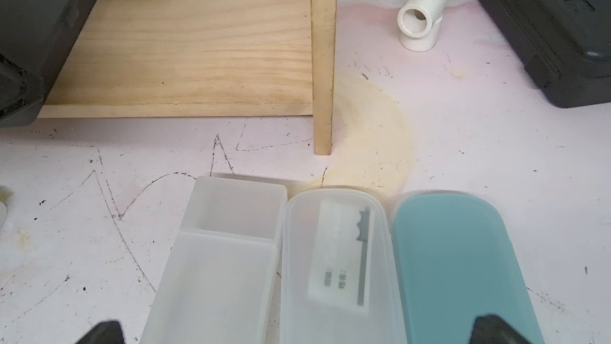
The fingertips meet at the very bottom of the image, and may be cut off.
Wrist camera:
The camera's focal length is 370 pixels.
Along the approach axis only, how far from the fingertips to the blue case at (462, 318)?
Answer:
approx. 9.1cm
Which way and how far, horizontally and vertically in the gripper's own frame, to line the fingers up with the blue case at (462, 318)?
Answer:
10.2cm right, then 11.0cm down
